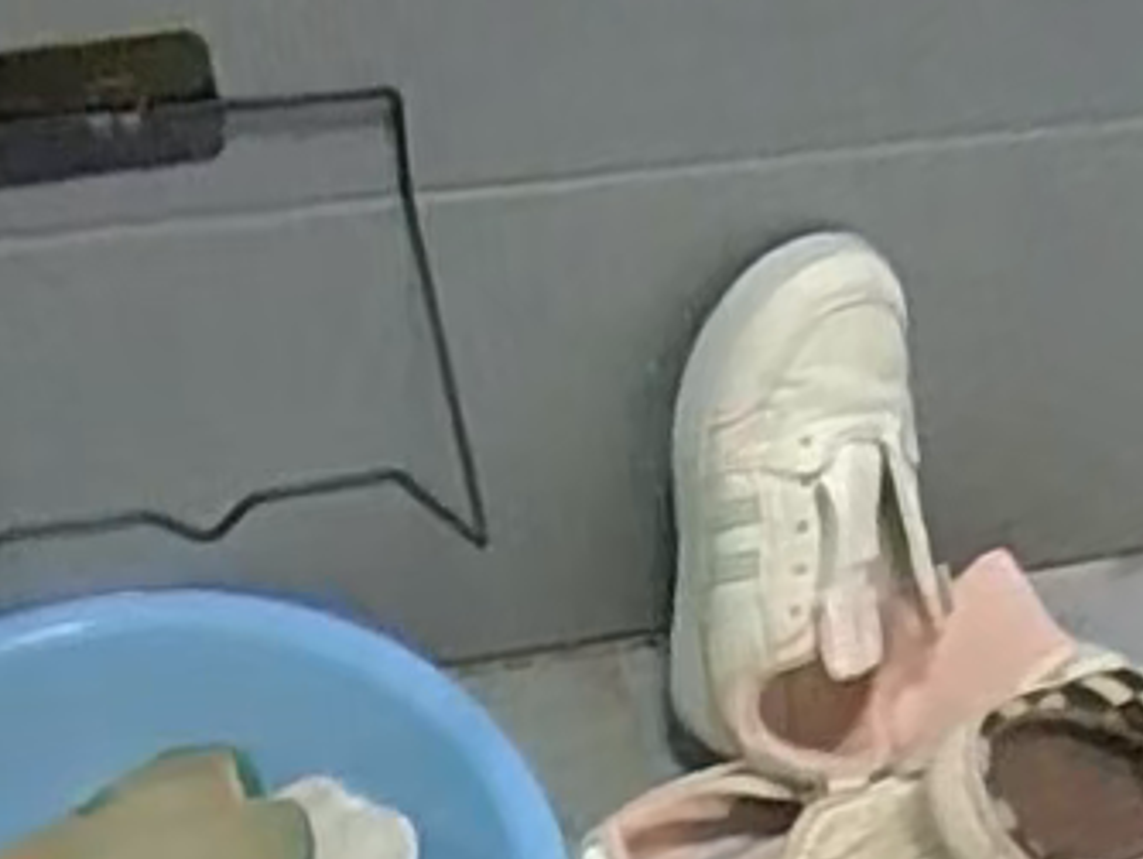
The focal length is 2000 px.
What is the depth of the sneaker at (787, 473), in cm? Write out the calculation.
Edge pixels: (815, 232), (805, 779)
Actual size across the view ~ 23.0 cm
Size in the image = sqrt((815 - 805)**2 + (779 - 232)**2) = 547 px
Depth = focal length * actual size / size in the image = 2000 * 23.0 / 547 = 84.1 cm
